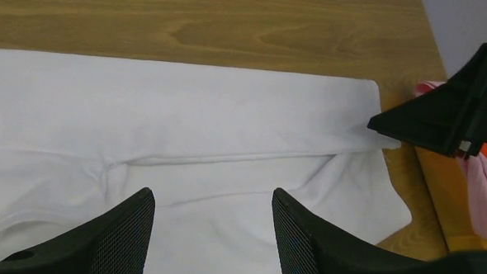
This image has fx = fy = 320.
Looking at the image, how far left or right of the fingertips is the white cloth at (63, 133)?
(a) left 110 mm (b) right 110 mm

a

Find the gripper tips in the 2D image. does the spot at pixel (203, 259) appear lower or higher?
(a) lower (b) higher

a

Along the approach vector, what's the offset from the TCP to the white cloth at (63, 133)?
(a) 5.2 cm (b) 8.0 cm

b

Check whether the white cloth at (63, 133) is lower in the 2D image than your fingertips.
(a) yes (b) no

b

